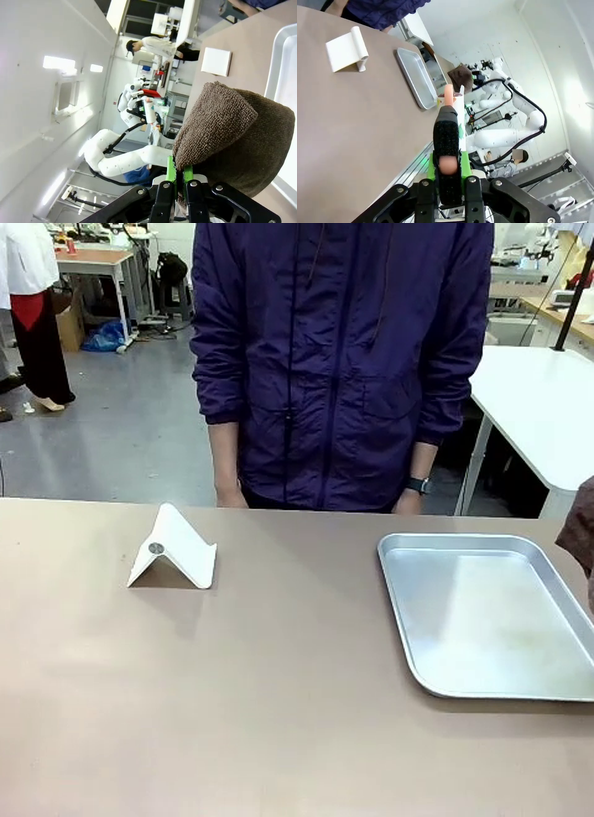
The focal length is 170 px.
Query: Which is further into the scene, the cloth at pixel <232, 139> or point <128, 34>?
Result: point <128, 34>
Query: Depth estimate for point <112, 104>, please. Roughly is fine.
Result: about 5.4 m
Query: Distance, point <155, 149> to point <112, 104>? Roughly is fine.
Result: about 4.7 m
Query: Let me know whether point <76, 48> is farther from the camera than 1.4 m. Yes or no?
Result: yes
Query: Which one's nearer, point <96, 152> or point <107, 83>?
Result: point <96, 152>
Query: Check which of point <155, 149> and point <44, 199> is farther from the camera.
Result: point <44, 199>
